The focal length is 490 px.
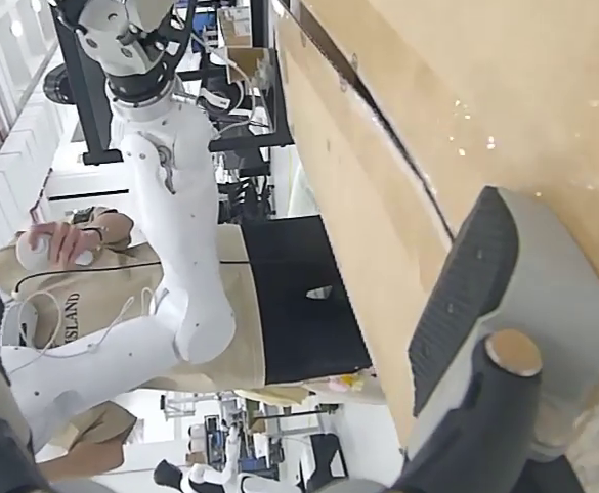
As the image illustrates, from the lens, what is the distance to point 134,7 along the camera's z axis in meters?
0.374

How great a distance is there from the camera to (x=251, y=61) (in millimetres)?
941

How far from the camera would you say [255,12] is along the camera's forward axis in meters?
0.973

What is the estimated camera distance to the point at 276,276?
889 millimetres

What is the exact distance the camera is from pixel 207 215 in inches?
23.51

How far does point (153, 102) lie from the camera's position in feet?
1.563

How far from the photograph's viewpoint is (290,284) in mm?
895

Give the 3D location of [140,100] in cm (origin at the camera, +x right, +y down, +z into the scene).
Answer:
(-15.7, -13.8, 46.9)

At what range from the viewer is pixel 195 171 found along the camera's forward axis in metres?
0.559

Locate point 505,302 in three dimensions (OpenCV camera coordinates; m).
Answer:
(0.030, 0.009, 0.079)

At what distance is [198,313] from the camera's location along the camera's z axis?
0.639 metres

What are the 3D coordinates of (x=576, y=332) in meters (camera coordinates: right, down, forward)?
(0.041, 0.013, 0.080)
